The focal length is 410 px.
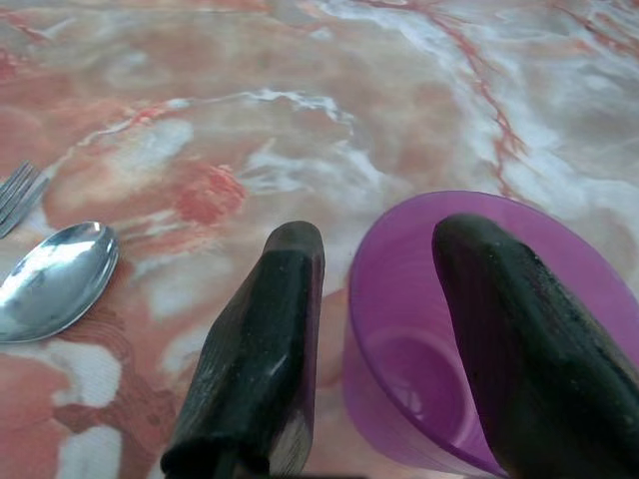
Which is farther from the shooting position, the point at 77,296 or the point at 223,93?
the point at 223,93

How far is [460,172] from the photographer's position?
0.249m

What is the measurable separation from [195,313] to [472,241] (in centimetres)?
13.2

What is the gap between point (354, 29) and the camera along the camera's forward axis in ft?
1.143

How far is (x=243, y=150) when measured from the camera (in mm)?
241

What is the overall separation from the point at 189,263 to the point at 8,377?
80mm

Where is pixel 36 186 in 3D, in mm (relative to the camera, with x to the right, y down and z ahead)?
(-150, -27, 211)

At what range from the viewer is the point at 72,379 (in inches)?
6.13

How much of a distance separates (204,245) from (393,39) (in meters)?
0.259

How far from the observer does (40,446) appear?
0.466ft

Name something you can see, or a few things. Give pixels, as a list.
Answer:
- purple cup (398, 390)

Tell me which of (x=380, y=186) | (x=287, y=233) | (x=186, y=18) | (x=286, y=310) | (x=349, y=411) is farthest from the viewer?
(x=186, y=18)

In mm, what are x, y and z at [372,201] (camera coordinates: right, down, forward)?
(30, -20, 226)

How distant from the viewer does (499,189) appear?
0.244 meters

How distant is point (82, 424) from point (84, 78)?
22.8 cm

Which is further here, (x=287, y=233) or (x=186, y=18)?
(x=186, y=18)

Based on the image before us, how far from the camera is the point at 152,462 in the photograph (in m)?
0.142

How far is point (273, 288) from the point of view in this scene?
6.8 cm
